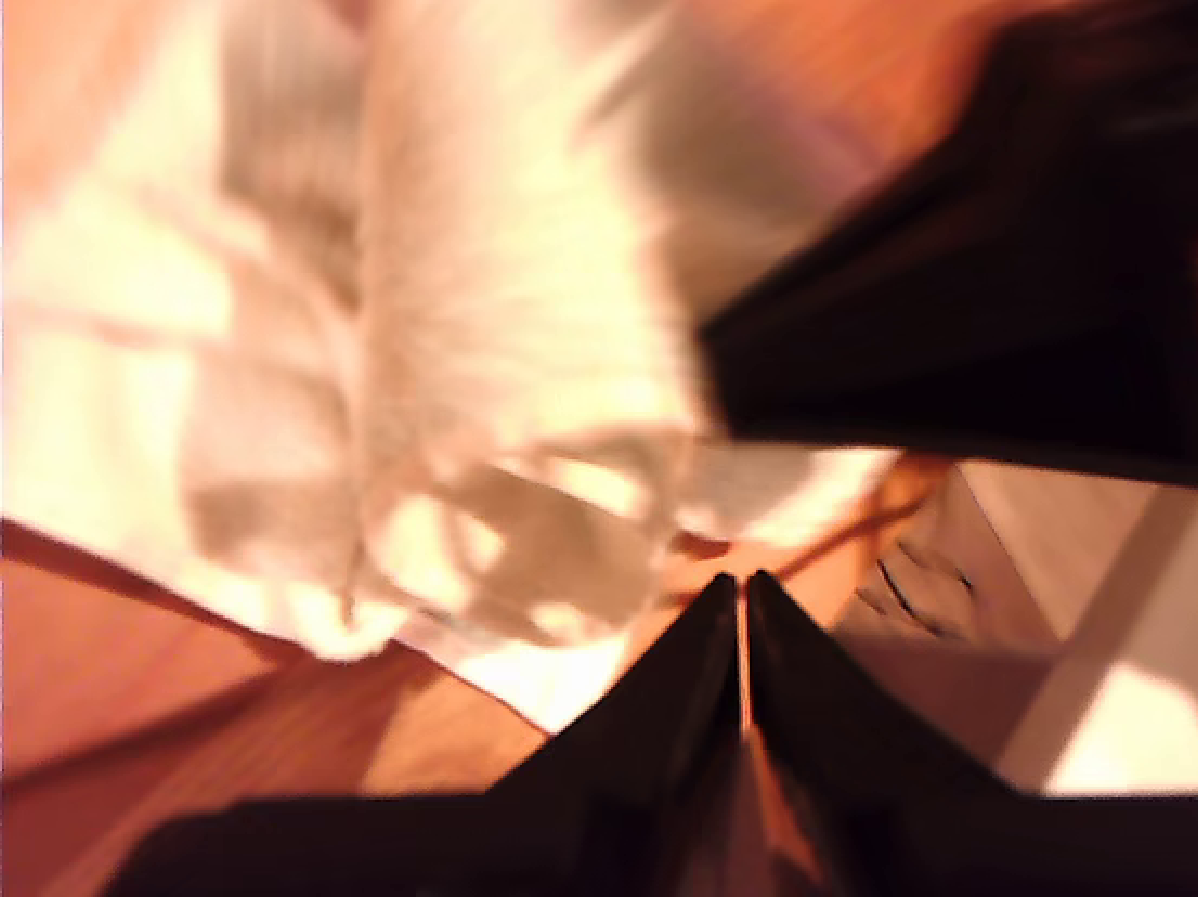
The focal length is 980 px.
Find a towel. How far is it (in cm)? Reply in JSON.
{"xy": [354, 371], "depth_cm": 17.2}
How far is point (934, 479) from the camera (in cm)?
26.6
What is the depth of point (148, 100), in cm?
15.0
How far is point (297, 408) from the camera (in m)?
0.166
